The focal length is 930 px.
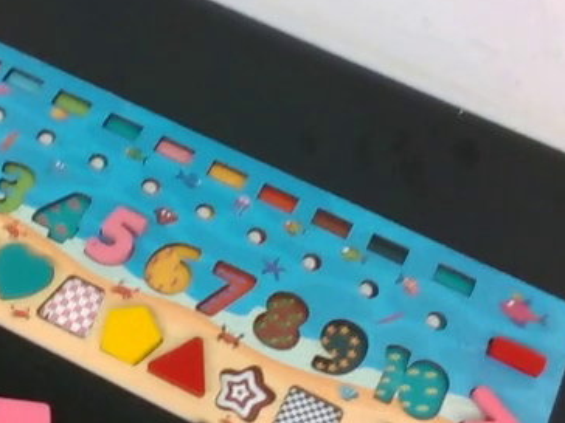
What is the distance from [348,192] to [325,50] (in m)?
0.137

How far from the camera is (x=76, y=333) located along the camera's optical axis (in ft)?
1.825

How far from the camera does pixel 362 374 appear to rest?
581 mm

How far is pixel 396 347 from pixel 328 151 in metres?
0.154

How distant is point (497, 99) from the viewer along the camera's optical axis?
2.315 ft

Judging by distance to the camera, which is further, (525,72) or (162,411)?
(525,72)

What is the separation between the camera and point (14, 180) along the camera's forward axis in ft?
1.983

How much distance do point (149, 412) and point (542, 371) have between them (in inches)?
9.79

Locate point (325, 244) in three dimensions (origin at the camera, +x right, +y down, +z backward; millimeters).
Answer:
(28, 22, -625)

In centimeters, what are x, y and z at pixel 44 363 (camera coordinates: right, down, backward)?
(-14.1, 9.0, -54.3)

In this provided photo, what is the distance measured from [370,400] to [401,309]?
0.223ft

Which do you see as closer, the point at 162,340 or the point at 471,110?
the point at 162,340

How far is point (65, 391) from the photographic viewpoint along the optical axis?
1.762 feet

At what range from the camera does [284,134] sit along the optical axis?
0.670m

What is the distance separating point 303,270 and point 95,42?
231 millimetres

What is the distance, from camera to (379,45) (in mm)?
710

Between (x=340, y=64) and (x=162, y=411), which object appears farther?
(x=340, y=64)

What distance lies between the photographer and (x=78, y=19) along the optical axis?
0.688 metres

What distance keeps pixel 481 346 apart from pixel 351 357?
0.085 meters

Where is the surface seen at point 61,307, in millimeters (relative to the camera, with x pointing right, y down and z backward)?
(-135, 59, -563)

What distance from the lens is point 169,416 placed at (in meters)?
0.543
